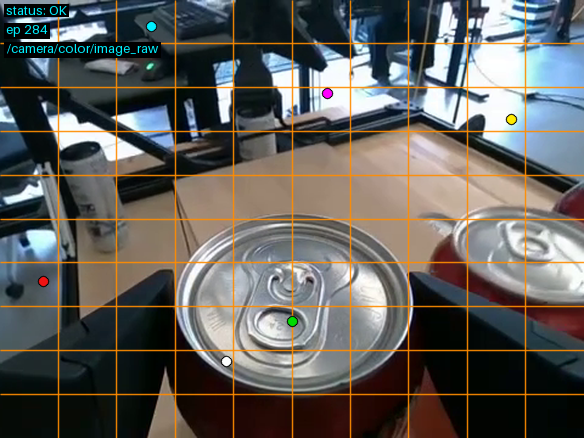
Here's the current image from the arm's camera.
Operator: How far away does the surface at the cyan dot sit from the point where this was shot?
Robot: 120.9 cm.
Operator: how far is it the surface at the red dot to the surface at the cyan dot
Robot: 123.3 cm.
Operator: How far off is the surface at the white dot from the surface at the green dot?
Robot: 1.7 cm.
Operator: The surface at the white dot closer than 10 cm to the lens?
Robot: Yes.
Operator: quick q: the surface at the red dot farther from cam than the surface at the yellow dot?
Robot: No.
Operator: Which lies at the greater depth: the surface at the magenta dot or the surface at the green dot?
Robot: The surface at the magenta dot.
